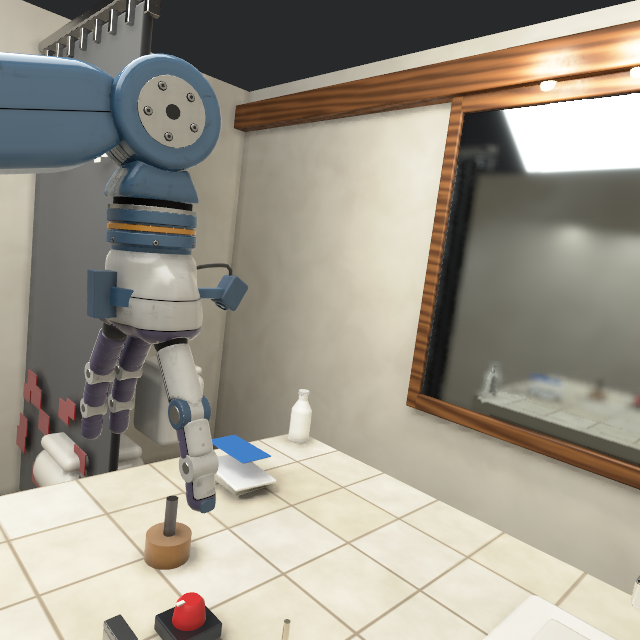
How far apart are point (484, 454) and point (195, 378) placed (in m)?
2.236

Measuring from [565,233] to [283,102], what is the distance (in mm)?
1970

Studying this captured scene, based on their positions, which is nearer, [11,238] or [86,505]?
[86,505]

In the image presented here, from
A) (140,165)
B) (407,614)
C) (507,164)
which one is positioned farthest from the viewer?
(507,164)

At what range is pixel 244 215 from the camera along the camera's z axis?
3616 millimetres

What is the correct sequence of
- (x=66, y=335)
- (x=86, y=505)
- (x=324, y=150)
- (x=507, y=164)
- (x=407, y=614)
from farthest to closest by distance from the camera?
1. (x=324, y=150)
2. (x=66, y=335)
3. (x=507, y=164)
4. (x=86, y=505)
5. (x=407, y=614)

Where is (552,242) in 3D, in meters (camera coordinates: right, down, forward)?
(0.958, -0.319, 2.049)

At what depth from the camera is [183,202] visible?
332mm

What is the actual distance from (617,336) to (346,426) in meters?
1.526

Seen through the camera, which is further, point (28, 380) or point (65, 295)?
point (28, 380)

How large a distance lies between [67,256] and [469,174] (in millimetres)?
1942

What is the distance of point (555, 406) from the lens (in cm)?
204.1

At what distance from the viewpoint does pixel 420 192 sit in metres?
2.558

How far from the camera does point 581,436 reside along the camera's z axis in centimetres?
197.1

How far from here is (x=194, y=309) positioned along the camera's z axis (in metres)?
0.329

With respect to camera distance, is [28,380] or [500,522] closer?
[500,522]

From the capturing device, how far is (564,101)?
2018mm

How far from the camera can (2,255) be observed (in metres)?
2.689

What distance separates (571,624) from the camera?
3.284 ft

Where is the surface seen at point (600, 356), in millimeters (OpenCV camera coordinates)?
(1085, 141, 1923)

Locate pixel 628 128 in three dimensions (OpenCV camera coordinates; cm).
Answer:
(115.1, -71.5, 185.7)

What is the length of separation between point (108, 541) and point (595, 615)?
1.122m

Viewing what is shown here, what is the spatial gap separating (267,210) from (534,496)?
236.8 centimetres
